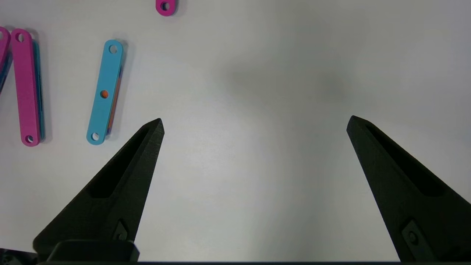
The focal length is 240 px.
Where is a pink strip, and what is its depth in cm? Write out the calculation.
Position in the image: (25, 88)
Edge pixels: (20, 29), (30, 146)
Apparent size = √((30 - 20)² + (146 - 29)²) = 117 px
Physical size ≈ 12.9 cm
Distance = focal length · physical size / apparent size = 240 · 12.9 / 117 = 26.5 cm
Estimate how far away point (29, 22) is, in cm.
26.5
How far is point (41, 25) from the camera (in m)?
0.27
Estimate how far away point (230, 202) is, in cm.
29.9
